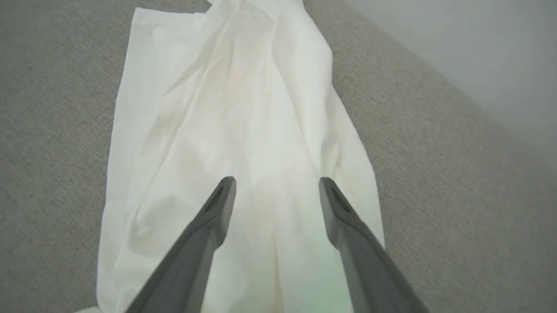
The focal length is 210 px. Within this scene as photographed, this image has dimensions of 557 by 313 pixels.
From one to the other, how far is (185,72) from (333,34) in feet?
0.51

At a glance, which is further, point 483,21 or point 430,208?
point 483,21

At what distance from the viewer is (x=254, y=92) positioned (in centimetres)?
16.8

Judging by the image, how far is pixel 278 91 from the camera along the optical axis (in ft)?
0.54

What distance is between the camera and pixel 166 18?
0.19 metres

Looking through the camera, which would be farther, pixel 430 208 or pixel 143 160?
pixel 430 208

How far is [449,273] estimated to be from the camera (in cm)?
16.1

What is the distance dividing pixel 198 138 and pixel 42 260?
4.89 inches

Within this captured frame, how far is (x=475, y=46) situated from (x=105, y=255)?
0.48 metres

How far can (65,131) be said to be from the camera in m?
0.15

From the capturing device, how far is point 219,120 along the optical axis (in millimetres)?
158

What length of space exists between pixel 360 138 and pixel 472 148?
5.00 inches

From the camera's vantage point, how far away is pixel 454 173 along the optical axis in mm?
192

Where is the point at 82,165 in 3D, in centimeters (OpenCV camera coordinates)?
(-13.2, 0.7, 14.2)

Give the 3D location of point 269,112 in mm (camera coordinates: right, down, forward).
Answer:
(-5, -32, 162)

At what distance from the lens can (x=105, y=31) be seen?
0.17m

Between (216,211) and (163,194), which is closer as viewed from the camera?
(216,211)

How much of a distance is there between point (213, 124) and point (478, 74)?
403mm

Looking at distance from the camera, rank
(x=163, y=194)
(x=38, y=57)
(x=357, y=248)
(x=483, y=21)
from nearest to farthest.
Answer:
1. (x=357, y=248)
2. (x=163, y=194)
3. (x=38, y=57)
4. (x=483, y=21)

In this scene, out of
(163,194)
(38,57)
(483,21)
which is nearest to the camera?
(163,194)

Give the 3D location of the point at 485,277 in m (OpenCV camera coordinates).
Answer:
(0.173, 0.100, 0.167)

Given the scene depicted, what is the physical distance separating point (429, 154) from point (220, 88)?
0.19 meters

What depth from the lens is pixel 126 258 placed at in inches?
4.94
